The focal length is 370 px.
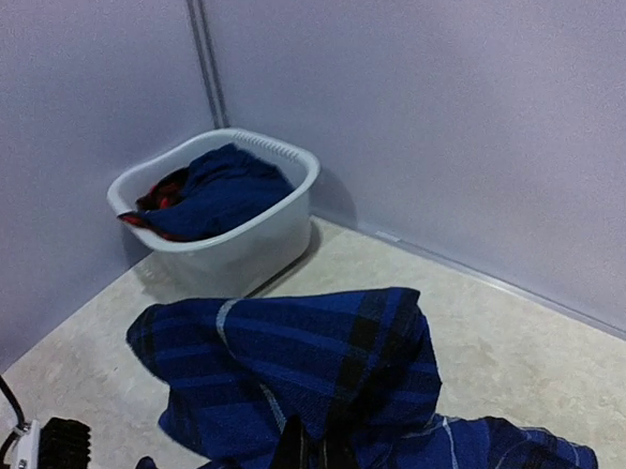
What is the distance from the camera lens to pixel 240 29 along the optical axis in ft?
1.891

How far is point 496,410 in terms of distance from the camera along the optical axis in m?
0.361

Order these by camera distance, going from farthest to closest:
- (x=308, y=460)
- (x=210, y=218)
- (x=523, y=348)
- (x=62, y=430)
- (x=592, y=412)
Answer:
(x=210, y=218), (x=523, y=348), (x=592, y=412), (x=62, y=430), (x=308, y=460)

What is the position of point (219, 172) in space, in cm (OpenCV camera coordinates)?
(-17.6, -11.6, 66.7)

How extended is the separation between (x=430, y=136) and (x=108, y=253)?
618mm

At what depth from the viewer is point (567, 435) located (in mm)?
312

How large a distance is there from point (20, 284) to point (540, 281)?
0.862m

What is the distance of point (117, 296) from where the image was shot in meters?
0.582

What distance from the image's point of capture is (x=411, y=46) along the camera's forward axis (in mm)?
420

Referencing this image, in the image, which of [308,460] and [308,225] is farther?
[308,225]

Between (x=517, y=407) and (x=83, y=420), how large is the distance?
56.8 cm

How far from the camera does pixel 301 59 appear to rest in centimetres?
54.2

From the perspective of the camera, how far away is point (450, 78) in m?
0.414

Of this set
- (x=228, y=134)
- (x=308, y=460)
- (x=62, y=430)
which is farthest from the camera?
(x=228, y=134)

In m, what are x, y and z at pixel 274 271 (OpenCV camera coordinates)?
(-0.059, 0.057, 0.565)

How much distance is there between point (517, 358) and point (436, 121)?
334mm

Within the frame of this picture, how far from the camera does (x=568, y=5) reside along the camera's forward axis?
268 mm

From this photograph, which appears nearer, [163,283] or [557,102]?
[557,102]

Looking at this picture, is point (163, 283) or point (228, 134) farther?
point (228, 134)

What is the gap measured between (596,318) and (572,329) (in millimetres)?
56

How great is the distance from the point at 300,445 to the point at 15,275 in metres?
0.666

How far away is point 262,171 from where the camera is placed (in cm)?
64.2

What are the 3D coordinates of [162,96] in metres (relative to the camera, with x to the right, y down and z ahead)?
(-0.290, -0.267, 0.633)
